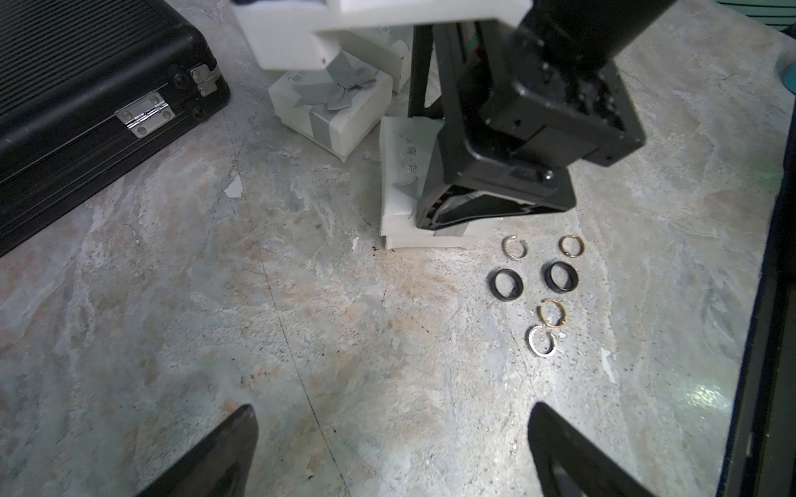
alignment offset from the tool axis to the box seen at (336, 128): left by 44 millimetres, up by 71 millimetres
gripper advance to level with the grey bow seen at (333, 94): 188 millimetres
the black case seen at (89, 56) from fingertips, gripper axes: left by 214 millimetres, up by 116 millimetres, forward by 173 millimetres
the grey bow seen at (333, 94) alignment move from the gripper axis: left by 47 millimetres, up by 94 millimetres
